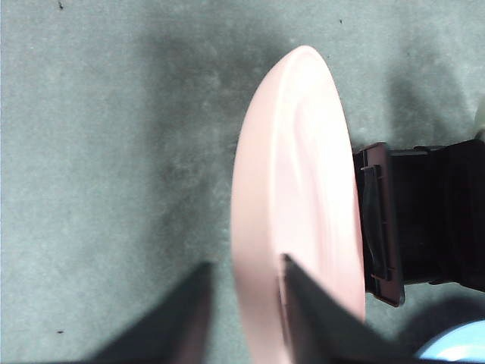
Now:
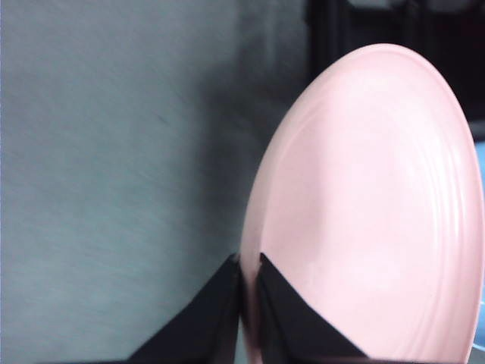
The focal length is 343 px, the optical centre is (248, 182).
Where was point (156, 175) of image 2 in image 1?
out of view
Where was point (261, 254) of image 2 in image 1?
on the gripper
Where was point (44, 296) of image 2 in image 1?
out of view
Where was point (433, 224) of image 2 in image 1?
out of view
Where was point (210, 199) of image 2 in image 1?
out of view
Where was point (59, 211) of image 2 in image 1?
out of view
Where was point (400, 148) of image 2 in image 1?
out of view
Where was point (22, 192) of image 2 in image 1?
out of view
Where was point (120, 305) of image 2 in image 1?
out of view
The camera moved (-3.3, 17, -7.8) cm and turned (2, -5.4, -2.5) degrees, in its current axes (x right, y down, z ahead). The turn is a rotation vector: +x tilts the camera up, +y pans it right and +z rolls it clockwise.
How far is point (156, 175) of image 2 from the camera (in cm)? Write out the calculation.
Same point in image 1: out of view, so can't triangulate
Depth by eye ≈ 32.6 cm
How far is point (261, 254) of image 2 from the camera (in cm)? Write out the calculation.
Same point in image 1: it moves with the camera, so can't triangulate
Depth by eye ≈ 12.0 cm
